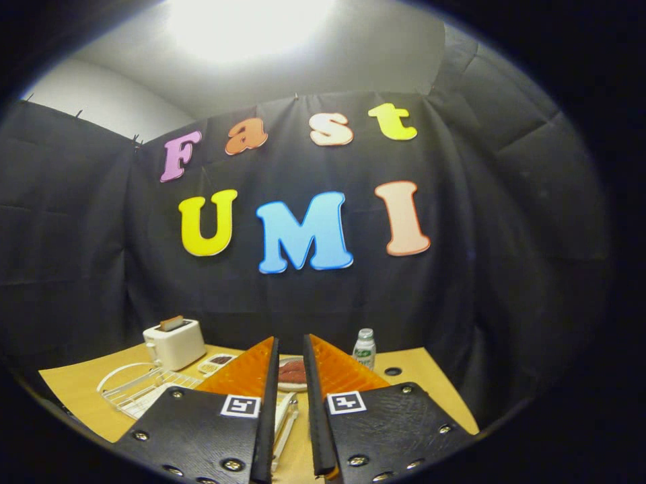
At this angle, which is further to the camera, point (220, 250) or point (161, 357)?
point (220, 250)

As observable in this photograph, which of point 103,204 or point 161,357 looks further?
point 103,204

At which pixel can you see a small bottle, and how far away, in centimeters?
[365, 348], 47.0 centimeters

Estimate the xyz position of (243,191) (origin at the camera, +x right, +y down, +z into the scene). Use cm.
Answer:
(-33.4, -25.1, 87.8)

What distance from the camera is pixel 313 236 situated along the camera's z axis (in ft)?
2.686

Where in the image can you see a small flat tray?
(217, 363)

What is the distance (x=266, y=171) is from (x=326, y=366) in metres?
0.932

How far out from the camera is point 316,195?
849mm

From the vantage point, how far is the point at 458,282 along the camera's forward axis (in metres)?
0.723

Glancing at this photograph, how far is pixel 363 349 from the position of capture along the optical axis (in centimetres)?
47.1

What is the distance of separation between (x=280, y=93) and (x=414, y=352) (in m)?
2.174

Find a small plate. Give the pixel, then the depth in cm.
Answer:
(293,375), 51.9 cm

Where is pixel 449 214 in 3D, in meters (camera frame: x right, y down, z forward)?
(0.506, -0.127, 0.771)

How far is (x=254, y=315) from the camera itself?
0.786 m

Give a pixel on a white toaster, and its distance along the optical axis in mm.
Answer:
[175, 343], 499 mm

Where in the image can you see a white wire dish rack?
(142, 388)

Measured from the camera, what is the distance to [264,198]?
34.12 inches

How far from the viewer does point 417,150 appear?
84.0 centimetres

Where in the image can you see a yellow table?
(81,393)

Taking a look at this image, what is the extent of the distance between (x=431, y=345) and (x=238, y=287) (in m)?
0.817

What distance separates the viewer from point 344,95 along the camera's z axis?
3.121 feet

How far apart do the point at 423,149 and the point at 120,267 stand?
65.13 inches
